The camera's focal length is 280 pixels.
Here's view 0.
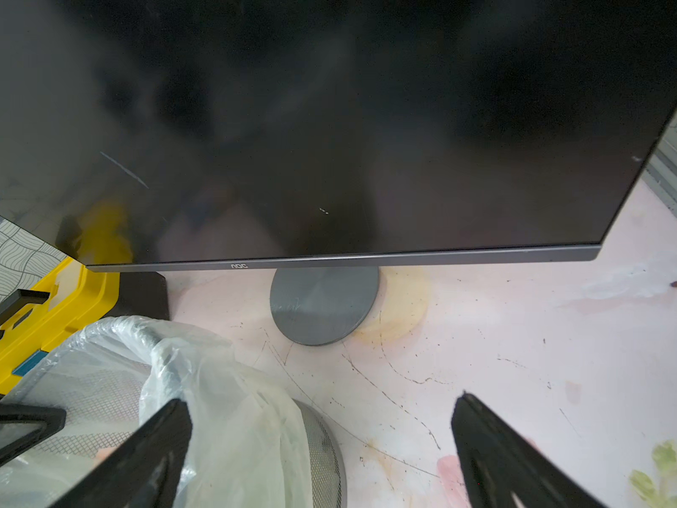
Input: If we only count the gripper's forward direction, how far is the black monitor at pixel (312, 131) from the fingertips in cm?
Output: Approximately 11.3 centimeters
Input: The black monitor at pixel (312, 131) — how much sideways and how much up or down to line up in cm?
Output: Left: 0.5 centimeters, then up: 7.1 centimeters
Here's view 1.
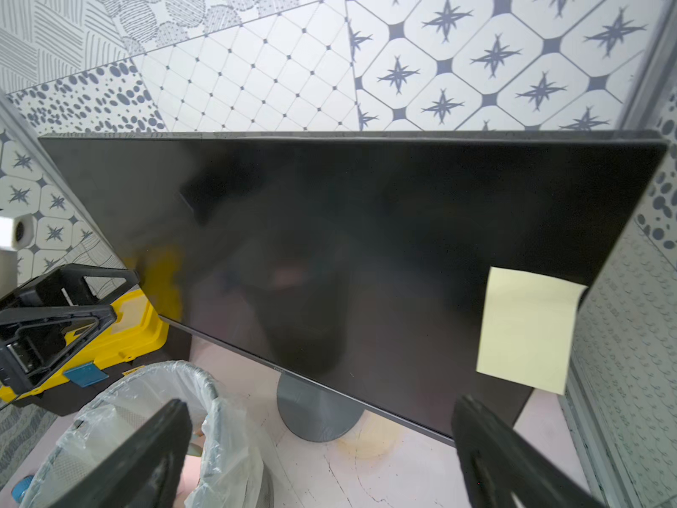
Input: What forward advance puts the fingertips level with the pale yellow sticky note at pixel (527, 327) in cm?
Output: Approximately 9.2 centimeters
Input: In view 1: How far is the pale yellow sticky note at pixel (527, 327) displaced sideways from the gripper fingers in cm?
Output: Right: 14.4 centimeters
